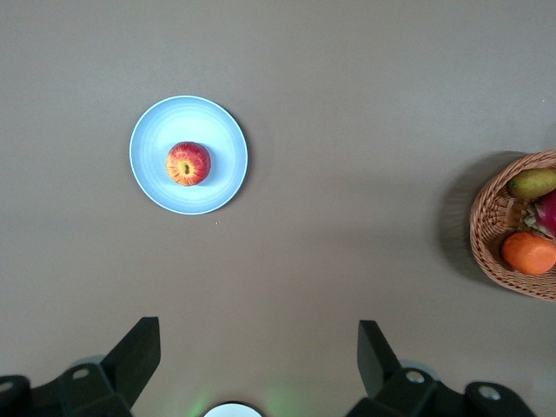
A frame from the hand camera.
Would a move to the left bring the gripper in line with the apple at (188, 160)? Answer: yes
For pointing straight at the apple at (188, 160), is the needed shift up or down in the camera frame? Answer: up
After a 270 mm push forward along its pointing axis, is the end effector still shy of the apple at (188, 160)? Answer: yes
